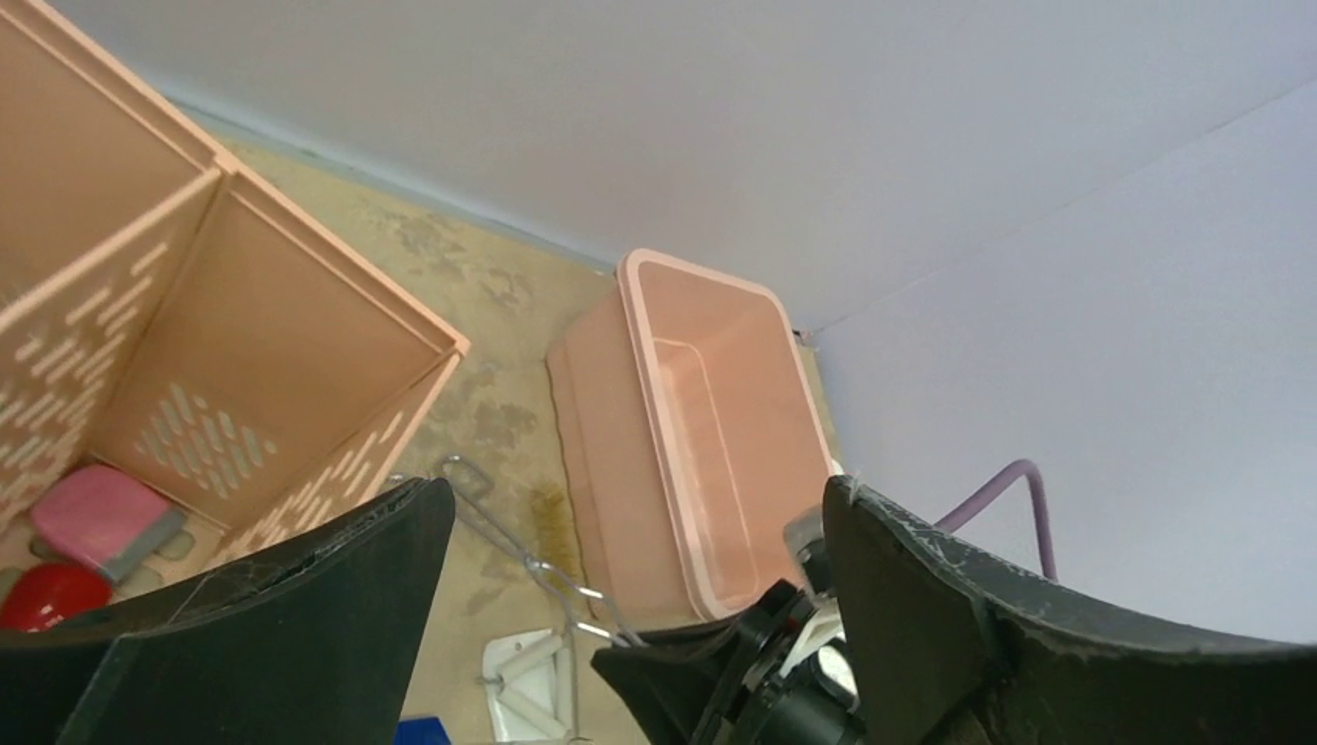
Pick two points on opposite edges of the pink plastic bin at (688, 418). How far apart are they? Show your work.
Physical size: about 23.2 cm
Opposite edges: (563, 455), (814, 409)
Apparent size = sqrt((814 - 563)^2 + (455 - 409)^2) = 255 px
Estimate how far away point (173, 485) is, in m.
0.349
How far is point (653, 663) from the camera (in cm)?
35.8
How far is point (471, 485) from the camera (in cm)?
50.5
